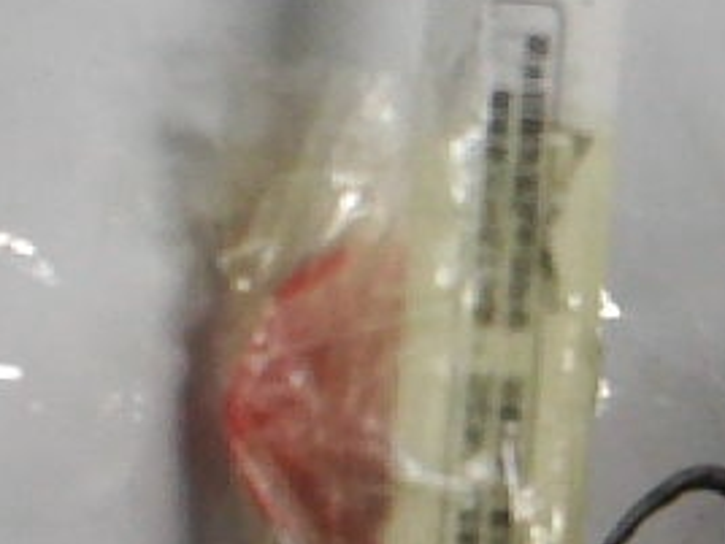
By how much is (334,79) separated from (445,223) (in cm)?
2.3

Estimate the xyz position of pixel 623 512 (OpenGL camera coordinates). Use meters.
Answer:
(0.028, -0.025, -0.138)

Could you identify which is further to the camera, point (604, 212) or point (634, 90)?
point (634, 90)

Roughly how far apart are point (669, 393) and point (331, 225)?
2.04 inches

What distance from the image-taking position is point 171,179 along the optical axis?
4.15 inches

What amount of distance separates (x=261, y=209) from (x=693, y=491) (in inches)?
2.56

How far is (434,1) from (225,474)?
0.043 metres

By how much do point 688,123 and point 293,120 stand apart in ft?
0.161

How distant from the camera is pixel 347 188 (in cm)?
10.8

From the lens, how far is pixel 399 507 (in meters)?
0.093

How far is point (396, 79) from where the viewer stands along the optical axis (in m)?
0.111

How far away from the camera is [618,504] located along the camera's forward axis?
0.452 ft

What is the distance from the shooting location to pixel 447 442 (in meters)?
0.091

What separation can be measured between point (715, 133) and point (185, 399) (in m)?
0.066

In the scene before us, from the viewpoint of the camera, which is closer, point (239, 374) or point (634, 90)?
point (239, 374)

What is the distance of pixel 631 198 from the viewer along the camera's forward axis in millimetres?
134

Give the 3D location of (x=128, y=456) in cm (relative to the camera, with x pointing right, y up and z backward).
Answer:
(-1.8, -1.4, -10.6)

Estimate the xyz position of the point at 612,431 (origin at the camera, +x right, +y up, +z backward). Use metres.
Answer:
(0.026, -0.017, -0.136)

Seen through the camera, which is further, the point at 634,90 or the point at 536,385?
the point at 634,90

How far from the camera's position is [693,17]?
0.136 meters

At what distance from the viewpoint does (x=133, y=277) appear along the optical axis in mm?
104
